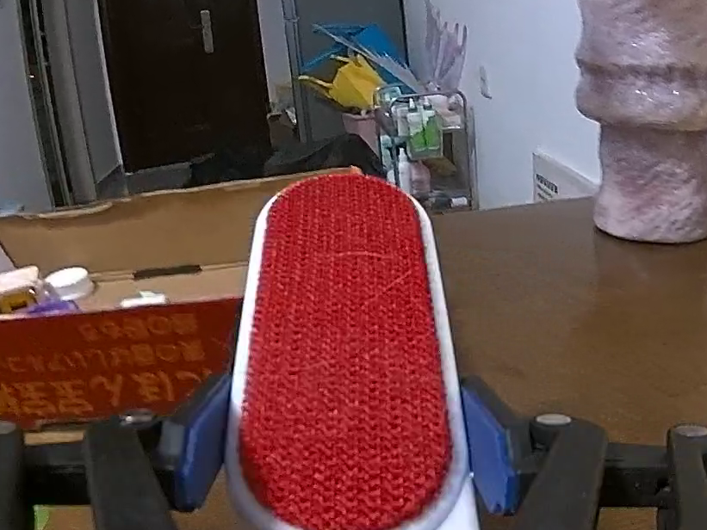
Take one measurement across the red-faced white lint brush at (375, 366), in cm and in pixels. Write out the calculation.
Actual span ~ 4.9 cm
Edges: (233, 377), (455, 360)
Span in pixels = sqrt((455 - 233)**2 + (377 - 360)**2) = 223 px
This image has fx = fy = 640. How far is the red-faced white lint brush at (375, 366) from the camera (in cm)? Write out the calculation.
Distance = focal length * actual span / span in pixels = 640 * 4.9 / 223 = 14.1 cm
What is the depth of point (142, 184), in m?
4.260
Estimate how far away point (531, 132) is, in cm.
151.0
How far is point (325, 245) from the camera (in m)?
0.169
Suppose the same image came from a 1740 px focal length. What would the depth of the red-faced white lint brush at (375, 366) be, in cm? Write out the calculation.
Distance = focal length * actual span / span in pixels = 1740 * 4.9 / 223 = 38.2 cm
